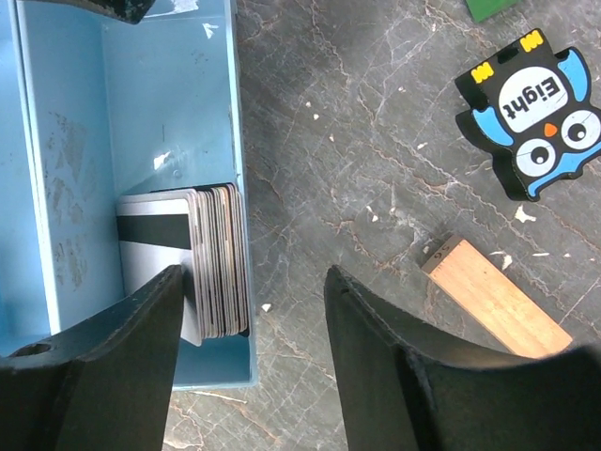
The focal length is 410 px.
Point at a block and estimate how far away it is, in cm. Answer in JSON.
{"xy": [460, 270], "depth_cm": 19.7}
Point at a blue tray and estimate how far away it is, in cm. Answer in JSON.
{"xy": [32, 99], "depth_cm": 14.1}
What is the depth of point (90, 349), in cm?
7.4
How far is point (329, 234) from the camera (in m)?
0.214
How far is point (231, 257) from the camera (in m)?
0.144
